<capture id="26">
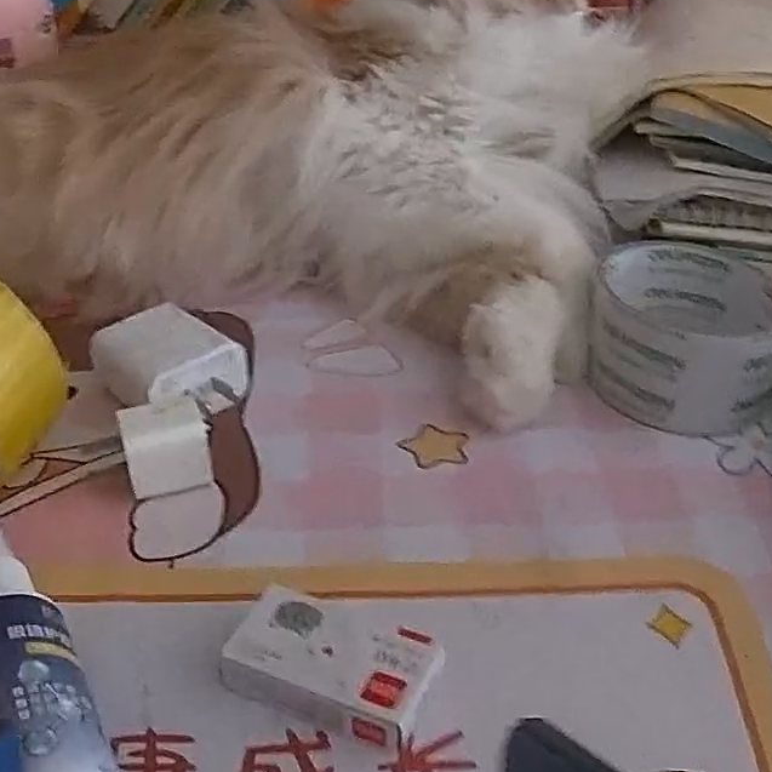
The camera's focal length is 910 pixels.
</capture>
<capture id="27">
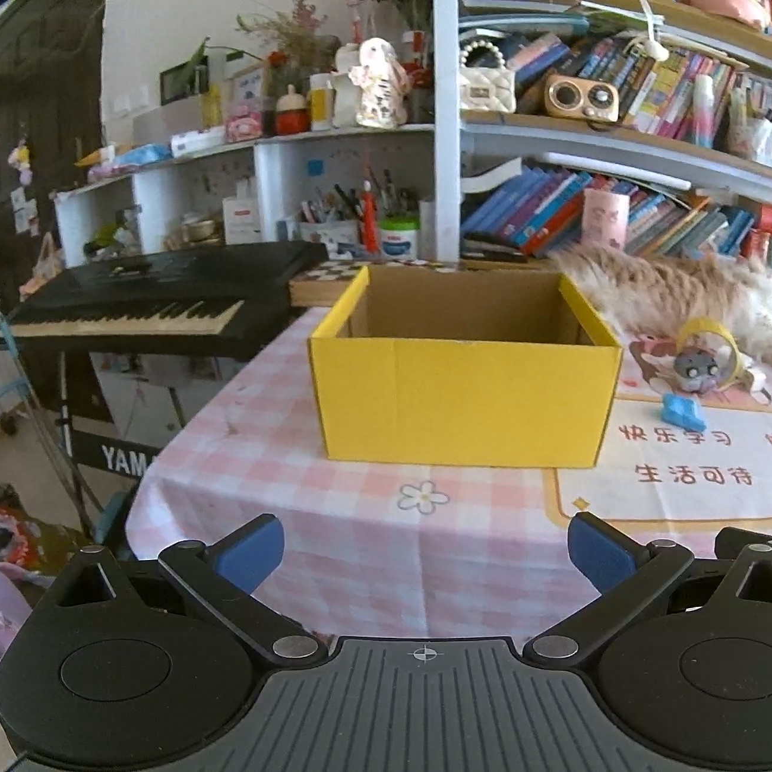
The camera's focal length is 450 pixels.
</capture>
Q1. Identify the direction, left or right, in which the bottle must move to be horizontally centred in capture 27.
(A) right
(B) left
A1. (B)

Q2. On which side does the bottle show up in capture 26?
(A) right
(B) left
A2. (B)

